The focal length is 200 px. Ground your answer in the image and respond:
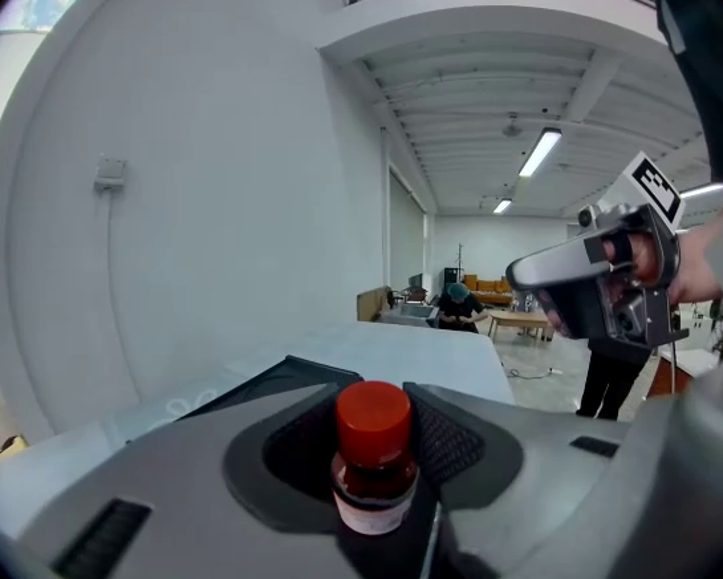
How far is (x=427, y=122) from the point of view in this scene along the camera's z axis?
1.840 m

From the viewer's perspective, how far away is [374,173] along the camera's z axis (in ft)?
5.543

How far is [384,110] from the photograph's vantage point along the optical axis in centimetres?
152.5

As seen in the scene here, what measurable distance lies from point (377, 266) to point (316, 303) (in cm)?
90.5

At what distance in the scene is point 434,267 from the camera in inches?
216.40

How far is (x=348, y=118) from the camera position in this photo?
1209mm

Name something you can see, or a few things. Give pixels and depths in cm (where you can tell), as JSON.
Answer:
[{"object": "box", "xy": [276, 377], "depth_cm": 26.4}, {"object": "bottle", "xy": [373, 456]}]

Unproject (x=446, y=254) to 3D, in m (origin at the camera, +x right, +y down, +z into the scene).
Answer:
(2.391, -0.995, 5.336)

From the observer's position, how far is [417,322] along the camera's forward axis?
155.9 centimetres

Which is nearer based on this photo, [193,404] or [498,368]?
[193,404]

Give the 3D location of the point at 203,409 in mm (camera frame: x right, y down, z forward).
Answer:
(-188, 142, 182)

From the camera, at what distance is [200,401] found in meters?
0.275

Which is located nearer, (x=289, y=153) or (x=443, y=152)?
(x=289, y=153)

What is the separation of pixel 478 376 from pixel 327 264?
3.137 feet

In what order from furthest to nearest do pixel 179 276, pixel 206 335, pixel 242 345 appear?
pixel 242 345 > pixel 206 335 > pixel 179 276

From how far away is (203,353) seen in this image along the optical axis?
1.818ft

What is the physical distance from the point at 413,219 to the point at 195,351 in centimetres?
400.4

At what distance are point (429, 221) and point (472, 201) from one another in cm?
126.3
